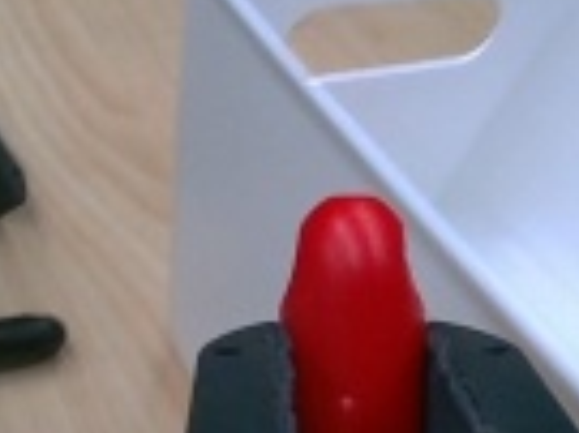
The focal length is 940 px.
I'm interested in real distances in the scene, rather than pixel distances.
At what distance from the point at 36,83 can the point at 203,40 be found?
9.47 inches

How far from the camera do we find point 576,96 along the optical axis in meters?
0.342

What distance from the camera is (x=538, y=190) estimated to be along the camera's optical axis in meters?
0.364

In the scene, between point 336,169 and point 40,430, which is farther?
point 40,430

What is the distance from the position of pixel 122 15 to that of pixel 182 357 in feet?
0.805

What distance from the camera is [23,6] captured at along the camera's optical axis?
1.617ft

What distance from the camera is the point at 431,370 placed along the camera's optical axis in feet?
0.314

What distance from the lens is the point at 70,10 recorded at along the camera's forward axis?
498 millimetres

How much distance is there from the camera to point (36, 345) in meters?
0.299

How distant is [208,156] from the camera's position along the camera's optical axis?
24.0 centimetres

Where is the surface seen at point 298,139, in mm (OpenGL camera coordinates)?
(2, 15, -188)

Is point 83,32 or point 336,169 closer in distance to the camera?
point 336,169

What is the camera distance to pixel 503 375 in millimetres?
90

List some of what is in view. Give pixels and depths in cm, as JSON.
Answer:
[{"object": "red-capped marker", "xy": [358, 400], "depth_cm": 9.6}]

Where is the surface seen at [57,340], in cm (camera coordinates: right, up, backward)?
(-7.6, -4.1, -30.3)

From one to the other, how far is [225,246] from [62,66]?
24.5 centimetres

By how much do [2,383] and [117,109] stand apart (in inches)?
6.77

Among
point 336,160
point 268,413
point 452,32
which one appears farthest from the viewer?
point 452,32
